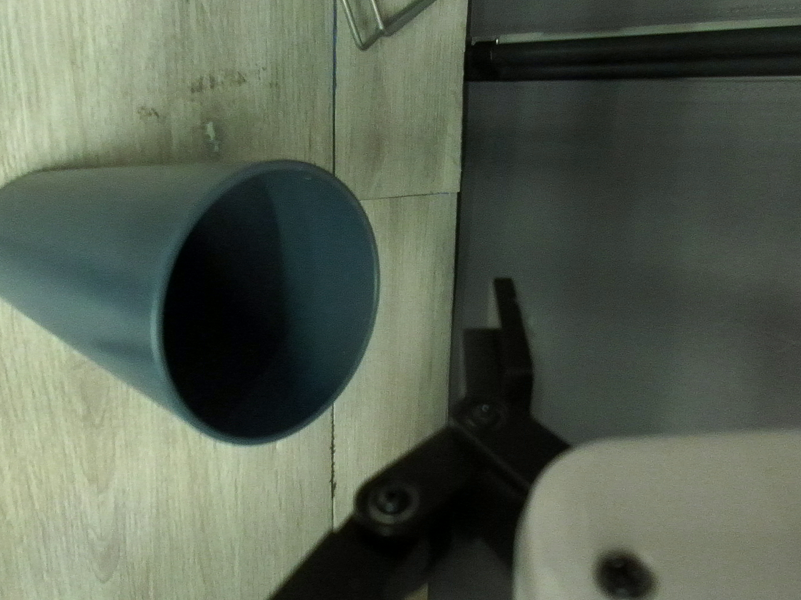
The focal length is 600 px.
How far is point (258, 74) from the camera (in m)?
0.338
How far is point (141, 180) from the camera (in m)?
0.185
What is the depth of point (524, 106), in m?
0.569
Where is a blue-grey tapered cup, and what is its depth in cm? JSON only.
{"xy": [74, 255], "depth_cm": 18.2}
